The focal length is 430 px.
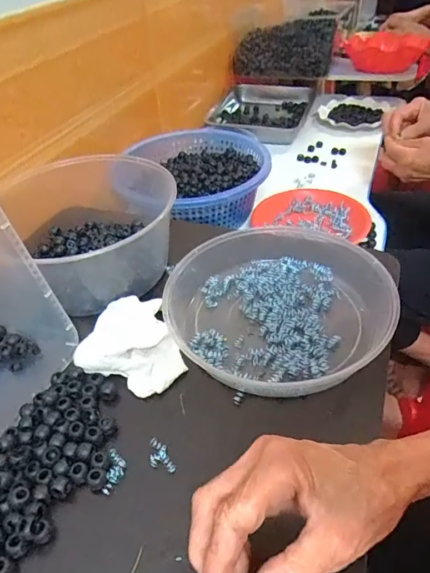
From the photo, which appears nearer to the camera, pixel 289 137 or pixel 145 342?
pixel 145 342

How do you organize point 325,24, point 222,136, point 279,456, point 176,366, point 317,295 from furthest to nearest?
point 325,24 > point 222,136 > point 317,295 > point 176,366 > point 279,456

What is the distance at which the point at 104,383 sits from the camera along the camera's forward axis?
0.40m

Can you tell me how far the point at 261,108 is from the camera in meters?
1.25

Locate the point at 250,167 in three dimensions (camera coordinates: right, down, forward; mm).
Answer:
(65, -215, 776)

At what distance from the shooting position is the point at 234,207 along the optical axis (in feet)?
2.35

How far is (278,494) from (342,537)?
37mm

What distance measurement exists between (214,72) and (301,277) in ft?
3.07

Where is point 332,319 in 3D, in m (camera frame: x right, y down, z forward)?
(0.122, 0.034, 0.447)

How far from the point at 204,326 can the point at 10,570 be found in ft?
0.86

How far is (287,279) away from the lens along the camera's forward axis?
0.49 m

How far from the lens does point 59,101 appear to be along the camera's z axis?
630 mm

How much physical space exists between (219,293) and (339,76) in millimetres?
989

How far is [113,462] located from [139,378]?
8.0cm

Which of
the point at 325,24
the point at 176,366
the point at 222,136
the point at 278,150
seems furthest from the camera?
the point at 325,24

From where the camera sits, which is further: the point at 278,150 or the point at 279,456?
the point at 278,150

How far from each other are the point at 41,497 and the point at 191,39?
111.6cm

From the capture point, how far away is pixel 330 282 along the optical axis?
0.48 meters

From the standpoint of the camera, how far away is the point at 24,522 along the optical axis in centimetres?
29.8

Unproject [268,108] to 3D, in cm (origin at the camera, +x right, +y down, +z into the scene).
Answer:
(15.4, -51.2, 123.7)

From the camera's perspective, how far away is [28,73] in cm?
56.2

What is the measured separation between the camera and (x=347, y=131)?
1.05 metres

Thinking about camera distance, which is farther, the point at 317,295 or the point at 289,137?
the point at 289,137
